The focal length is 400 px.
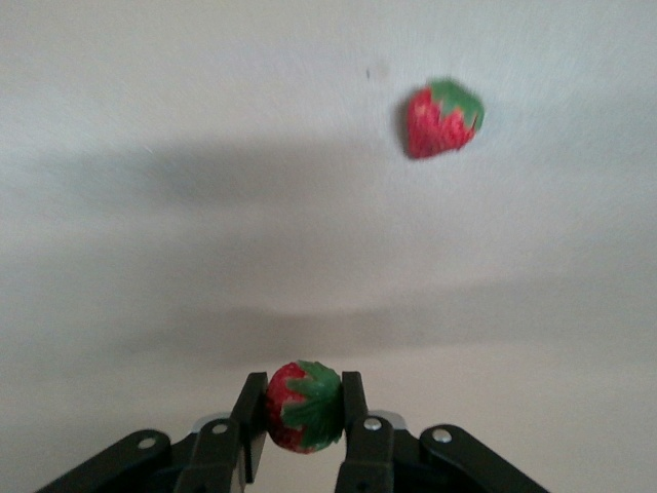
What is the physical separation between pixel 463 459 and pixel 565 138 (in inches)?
6.30

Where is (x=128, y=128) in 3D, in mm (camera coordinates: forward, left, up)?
(190, 98, 58)

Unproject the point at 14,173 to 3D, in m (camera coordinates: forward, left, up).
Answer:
(0.197, 0.158, 0.038)

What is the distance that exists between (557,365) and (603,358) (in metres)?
0.025

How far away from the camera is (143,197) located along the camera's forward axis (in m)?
0.199

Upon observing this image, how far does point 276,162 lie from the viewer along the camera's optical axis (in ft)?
0.636

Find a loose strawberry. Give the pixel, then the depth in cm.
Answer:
(441, 119), 16.5 cm

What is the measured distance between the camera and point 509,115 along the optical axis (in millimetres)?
187

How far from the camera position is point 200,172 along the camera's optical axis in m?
0.196

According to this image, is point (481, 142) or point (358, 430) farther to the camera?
point (481, 142)

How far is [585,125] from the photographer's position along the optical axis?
0.187 m

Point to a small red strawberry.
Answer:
(305,409)

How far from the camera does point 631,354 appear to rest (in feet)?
0.720

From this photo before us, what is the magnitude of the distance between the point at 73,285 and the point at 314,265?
0.430ft

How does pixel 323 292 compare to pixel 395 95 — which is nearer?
pixel 395 95

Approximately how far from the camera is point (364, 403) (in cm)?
13.3

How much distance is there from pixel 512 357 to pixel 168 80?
0.750ft

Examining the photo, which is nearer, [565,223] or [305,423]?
[305,423]

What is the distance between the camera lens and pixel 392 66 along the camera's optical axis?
18.2 cm
